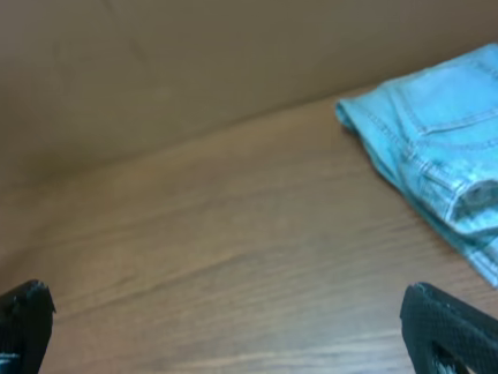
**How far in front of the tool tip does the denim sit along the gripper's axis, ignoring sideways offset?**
approximately 32.3 centimeters

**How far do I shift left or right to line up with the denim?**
28.3 centimeters to the right

